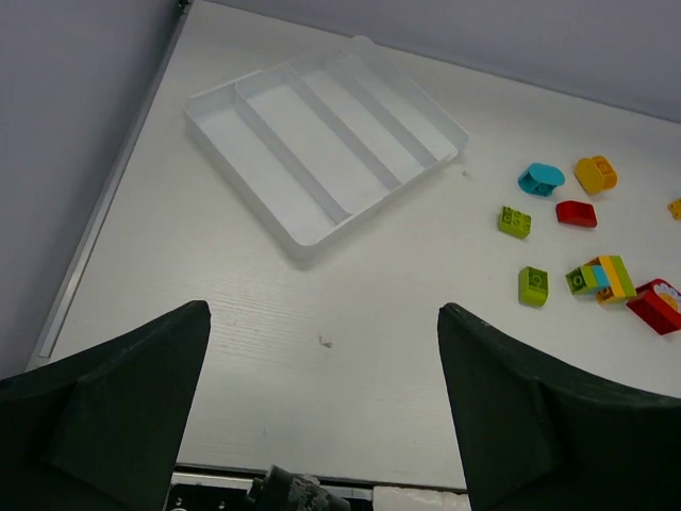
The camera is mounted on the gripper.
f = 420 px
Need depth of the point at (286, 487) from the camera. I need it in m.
about 0.299 m
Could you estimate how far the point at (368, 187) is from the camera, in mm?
about 593 mm
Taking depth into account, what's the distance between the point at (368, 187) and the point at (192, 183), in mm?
about 240 mm
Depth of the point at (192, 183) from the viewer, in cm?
about 54.2 cm
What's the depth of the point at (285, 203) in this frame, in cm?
about 55.4 cm
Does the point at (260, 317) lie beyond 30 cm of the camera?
yes
